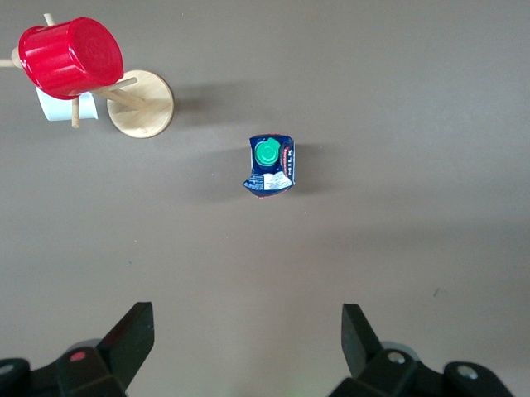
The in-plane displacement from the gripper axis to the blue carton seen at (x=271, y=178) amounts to 15 mm right and 71 mm up.
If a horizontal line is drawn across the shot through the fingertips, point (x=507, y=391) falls below it.
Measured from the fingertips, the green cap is 287 mm away.
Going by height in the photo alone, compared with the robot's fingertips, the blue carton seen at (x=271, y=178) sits higher.
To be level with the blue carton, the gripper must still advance 263 mm.
